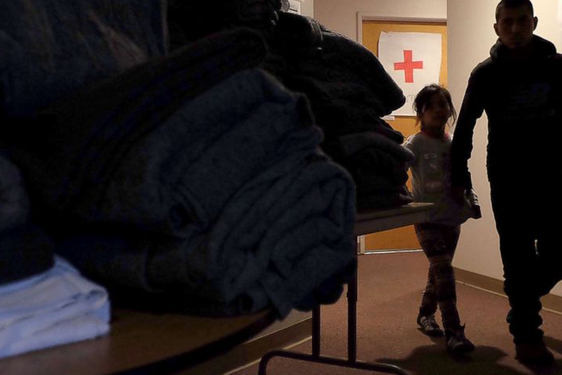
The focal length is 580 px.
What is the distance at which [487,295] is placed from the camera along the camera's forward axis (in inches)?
137

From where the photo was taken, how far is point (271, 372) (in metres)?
2.30

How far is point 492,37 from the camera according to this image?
3.47m

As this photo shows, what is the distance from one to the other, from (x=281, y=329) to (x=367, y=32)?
3.39 meters

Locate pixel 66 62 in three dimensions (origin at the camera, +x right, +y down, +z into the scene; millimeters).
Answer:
(-233, -136, 634)

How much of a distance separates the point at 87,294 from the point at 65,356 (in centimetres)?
6

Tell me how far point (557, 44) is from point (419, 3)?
245cm

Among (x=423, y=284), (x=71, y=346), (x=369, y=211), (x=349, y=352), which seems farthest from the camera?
(x=423, y=284)

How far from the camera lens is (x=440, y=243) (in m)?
2.64

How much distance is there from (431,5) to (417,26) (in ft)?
0.75

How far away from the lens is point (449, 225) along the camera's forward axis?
267cm

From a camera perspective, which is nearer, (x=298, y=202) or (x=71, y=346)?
(x=71, y=346)

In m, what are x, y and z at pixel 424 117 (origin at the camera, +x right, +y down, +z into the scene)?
(0.70, -0.34, 2.81)

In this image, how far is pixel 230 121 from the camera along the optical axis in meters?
0.55

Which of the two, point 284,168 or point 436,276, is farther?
point 436,276

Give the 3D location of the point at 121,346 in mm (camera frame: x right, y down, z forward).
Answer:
(-118, 117, 435)

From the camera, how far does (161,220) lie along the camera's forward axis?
0.48 metres

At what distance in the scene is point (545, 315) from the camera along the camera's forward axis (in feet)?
9.93

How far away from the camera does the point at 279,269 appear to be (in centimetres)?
56

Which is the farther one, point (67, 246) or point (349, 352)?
point (349, 352)

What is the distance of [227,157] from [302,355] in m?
1.79

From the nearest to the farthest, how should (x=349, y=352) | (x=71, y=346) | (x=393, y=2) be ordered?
(x=71, y=346), (x=349, y=352), (x=393, y=2)

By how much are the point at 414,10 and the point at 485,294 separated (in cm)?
284
